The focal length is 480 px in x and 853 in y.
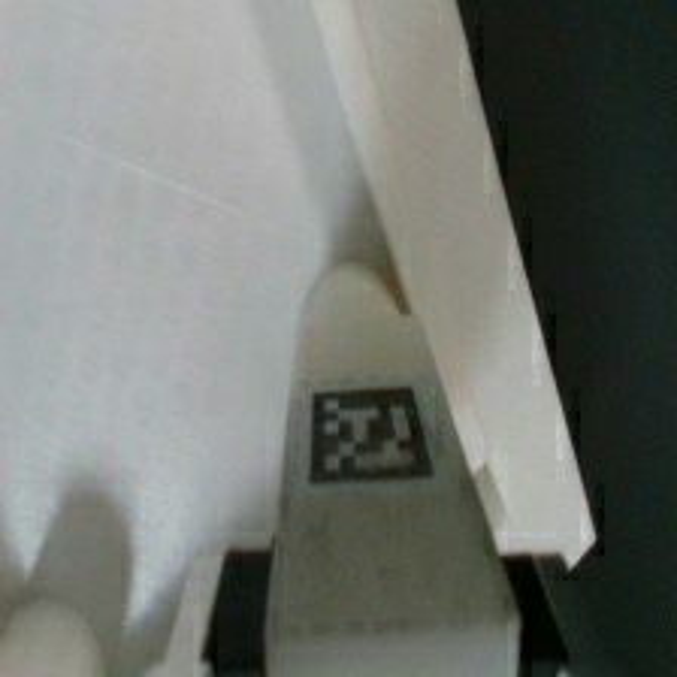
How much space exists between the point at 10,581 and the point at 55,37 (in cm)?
9.6

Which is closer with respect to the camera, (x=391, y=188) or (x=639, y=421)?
(x=391, y=188)

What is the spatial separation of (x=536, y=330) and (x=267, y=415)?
79mm

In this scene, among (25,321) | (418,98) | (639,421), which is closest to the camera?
(418,98)

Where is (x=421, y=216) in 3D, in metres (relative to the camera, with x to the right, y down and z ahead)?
(0.019, -0.016, 0.115)

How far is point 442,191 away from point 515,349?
31 millimetres

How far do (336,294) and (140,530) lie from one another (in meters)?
0.076

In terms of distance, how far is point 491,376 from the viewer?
123 mm

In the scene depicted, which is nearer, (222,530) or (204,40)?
(204,40)

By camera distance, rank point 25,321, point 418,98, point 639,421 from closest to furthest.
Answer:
point 418,98
point 25,321
point 639,421

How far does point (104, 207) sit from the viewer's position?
0.134 meters

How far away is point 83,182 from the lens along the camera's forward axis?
0.133 meters

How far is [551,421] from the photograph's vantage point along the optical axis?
127 millimetres

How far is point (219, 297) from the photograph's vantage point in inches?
5.55

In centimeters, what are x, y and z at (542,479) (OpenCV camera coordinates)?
(5.4, 2.2, 13.0)

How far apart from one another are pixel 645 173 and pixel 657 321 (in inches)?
1.12

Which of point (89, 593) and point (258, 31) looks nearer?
point (258, 31)

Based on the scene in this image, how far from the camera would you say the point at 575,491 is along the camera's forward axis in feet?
0.430

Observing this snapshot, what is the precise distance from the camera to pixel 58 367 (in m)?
0.141

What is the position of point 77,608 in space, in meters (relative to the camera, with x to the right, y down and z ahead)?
(-0.086, 0.050, 0.154)

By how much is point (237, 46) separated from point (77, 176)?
0.049m

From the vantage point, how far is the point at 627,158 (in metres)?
0.146

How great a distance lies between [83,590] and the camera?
0.503 ft
